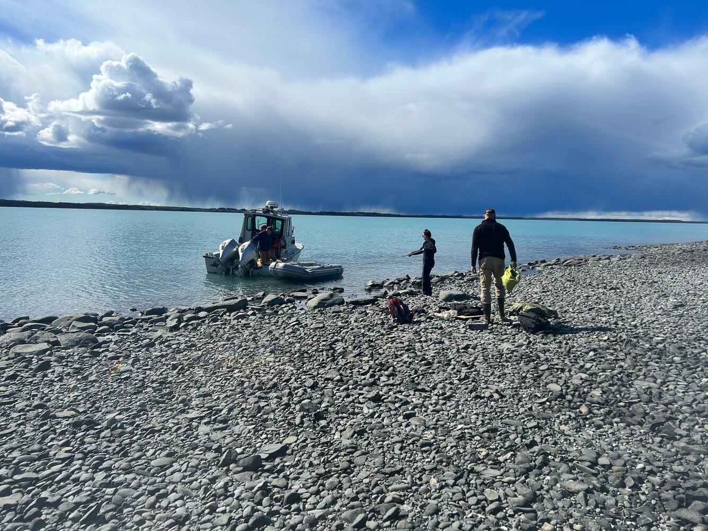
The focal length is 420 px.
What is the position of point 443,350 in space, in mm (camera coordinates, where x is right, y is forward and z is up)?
(1874, 8742, -1764)

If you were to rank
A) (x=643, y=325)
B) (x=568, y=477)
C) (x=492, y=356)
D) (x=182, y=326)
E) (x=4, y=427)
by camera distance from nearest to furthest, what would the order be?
(x=568, y=477) < (x=4, y=427) < (x=492, y=356) < (x=643, y=325) < (x=182, y=326)

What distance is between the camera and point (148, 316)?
1473 cm

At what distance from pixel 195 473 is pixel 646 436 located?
569cm

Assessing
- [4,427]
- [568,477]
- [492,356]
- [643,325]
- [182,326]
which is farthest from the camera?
[182,326]

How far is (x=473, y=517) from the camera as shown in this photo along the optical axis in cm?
420

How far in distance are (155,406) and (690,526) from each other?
282 inches

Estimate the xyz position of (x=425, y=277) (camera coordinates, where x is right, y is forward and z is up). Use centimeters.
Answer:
(265, 1544, -44)

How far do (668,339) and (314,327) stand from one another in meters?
8.04

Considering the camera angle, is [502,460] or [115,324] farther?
[115,324]

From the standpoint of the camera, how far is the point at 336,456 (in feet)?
17.5

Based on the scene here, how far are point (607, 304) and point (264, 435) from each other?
35.6 feet

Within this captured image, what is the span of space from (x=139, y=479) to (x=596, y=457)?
5504 mm

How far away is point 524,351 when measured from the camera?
8.30 metres

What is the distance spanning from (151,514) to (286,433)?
1.90 meters

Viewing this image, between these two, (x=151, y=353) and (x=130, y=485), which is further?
(x=151, y=353)

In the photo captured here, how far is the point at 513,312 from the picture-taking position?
33.8 ft

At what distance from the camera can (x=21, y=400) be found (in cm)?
737

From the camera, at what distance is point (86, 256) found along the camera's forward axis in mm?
35344

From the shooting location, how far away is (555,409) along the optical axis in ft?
20.0

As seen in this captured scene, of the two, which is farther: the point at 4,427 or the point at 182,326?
the point at 182,326

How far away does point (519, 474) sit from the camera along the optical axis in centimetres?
477

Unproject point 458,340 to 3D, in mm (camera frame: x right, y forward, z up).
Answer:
(2313, 9305, -1665)
